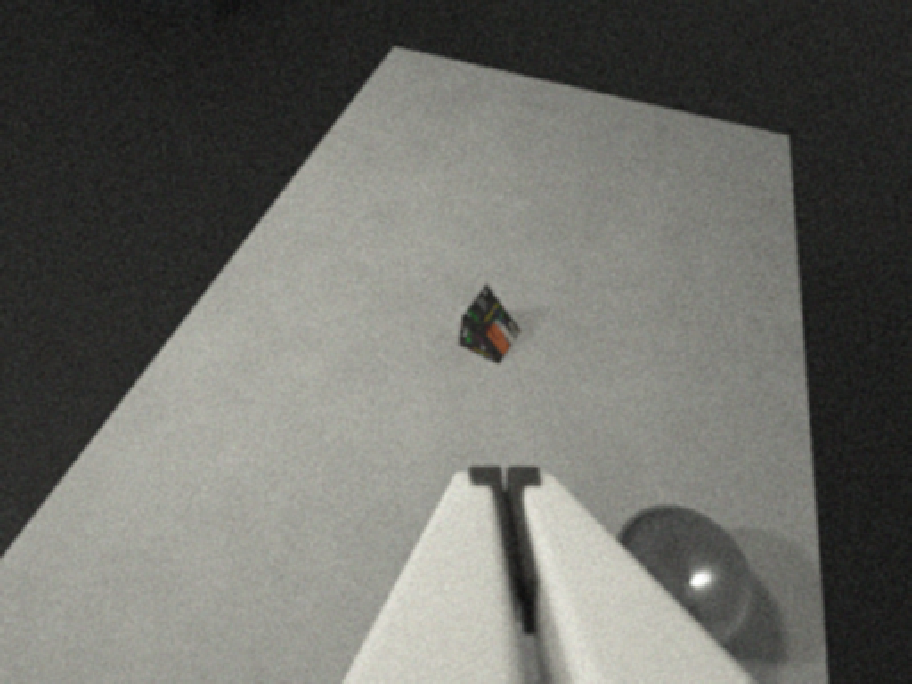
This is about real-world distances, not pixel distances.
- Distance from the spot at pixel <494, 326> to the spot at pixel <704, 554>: 230 mm
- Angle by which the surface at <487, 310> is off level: 43°
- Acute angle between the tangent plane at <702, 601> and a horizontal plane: 44°
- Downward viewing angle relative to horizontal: 51°
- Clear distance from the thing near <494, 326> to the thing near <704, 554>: 167 mm
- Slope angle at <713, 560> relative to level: 59°
